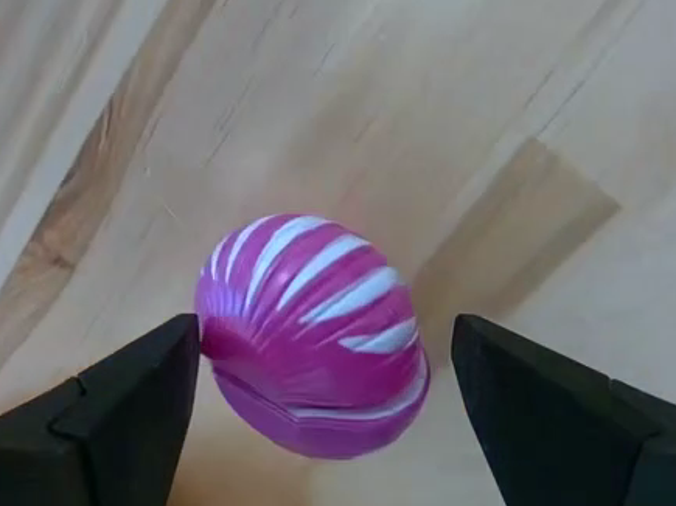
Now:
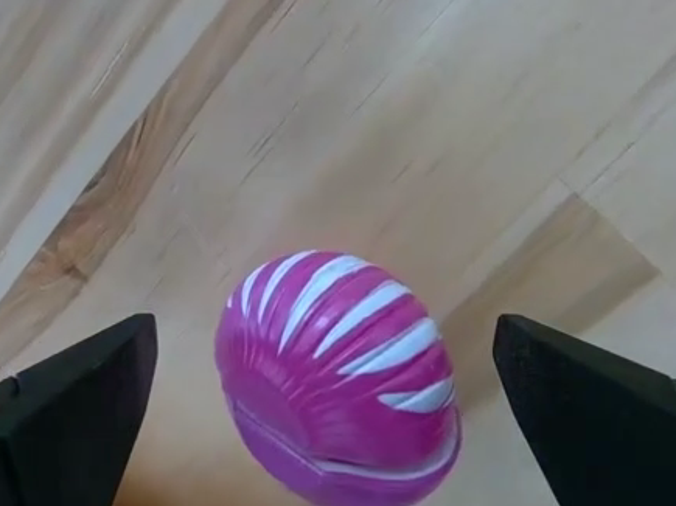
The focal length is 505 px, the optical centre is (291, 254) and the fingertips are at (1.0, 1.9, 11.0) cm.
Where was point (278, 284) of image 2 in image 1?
[241, 249]
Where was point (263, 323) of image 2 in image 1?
[230, 285]
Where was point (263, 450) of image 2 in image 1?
[241, 404]
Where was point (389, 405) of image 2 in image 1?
[349, 348]
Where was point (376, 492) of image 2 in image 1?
[352, 433]
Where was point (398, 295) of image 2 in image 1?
[353, 247]
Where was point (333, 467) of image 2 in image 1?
[306, 413]
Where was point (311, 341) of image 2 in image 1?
[273, 296]
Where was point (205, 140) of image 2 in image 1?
[171, 122]
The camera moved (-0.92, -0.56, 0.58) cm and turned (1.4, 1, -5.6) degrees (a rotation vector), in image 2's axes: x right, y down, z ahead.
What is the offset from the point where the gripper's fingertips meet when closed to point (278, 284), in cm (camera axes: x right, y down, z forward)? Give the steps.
Same point in image 1: (241, 249)
Lens distortion: small
With the camera's turn undone = (241, 249) rotated by (-1.4, -1, 5.6) degrees = (232, 256)
Disparity in x = 232 - 278 = -46 px
Pixels from centre = 232 - 291 = -59 px
Depth = (focal length × move right - pixels from centre × move ahead) / disparity = (505 × (-0.92) - (-59) × 0.58) / (-46) = (-464.6 - (-34.22)) / (-46) = -430.38 / (-46) = 9.4 cm
Right of the camera = (x - centre x) × depth / focal length = (278 - 291) × 9.4 / 505 = -0.2 cm
Down from the camera = (y - centre y) × depth / focal length = (284 - 254) × 9.4 / 505 = 0.6 cm
Offset = (right, down, depth) - fingertips = (-0.2, 0.6, 9.4) - (1.0, 1.9, 11.0) = (-1.2, -1.3, -1.6) cm
Would the fingertips close on that exact spot? no
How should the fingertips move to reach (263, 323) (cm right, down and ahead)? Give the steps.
Same point in image 1: (230, 285)
Lens distortion: small
With the camera's turn undone = (230, 285) rotated by (-1.4, -1, 5.6) degrees = (218, 291)
Disparity in x = 218 - 263 = -45 px
Pixels from centre = 218 - 291 = -73 px
Depth = (focal length × move right - pixels from centre × move ahead) / disparity = (505 × (-0.92) - (-73) × 0.58) / (-45) = (-464.6 - (-42.34)) / (-45) = -422.26 / (-45) = 9.4 cm
Right of the camera = (x - centre x) × depth / focal length = (263 - 291) × 9.4 / 505 = -0.5 cm
Down from the camera = (y - centre y) × depth / focal length = (323 - 254) × 9.4 / 505 = 1.3 cm
Offset = (right, down, depth) - fingertips = (-0.5, 1.3, 9.4) - (1.0, 1.9, 11.0) = (-1.5, -0.6, -1.6) cm
Would the fingertips close on that exact spot? maybe
